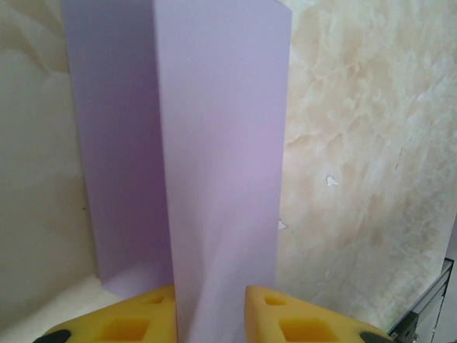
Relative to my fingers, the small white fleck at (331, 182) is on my right.
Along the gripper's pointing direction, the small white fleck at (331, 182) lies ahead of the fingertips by 11 cm.
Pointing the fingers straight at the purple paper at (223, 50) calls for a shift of 0 cm right and 7 cm up.
